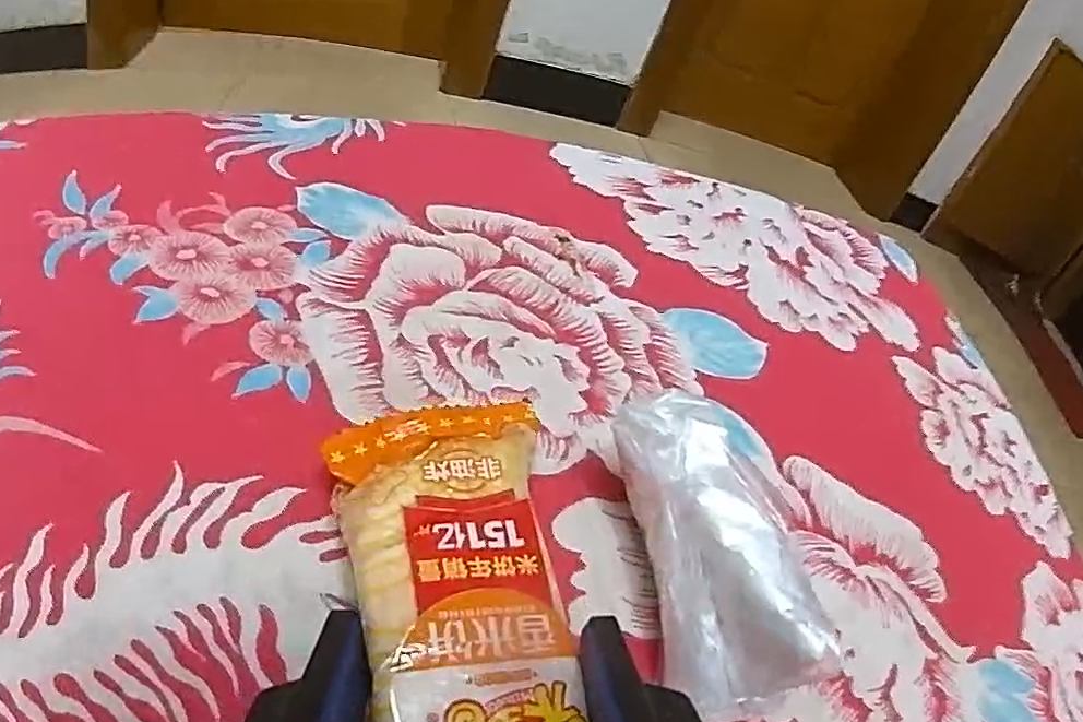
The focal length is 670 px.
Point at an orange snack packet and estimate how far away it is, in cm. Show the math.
Position in the image: (457, 612)
Opposite edges: (367, 657), (574, 642)
Size in the image = √((574 - 367)² + (657 - 642)²) = 208 px
Real size ≈ 3.6 cm
Depth = focal length · real size / size in the image = 670 · 3.6 / 208 = 11.6 cm
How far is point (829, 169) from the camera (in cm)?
185.9
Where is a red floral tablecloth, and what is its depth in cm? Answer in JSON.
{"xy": [163, 415], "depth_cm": 14.7}
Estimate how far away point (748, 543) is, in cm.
12.8
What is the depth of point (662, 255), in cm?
23.5
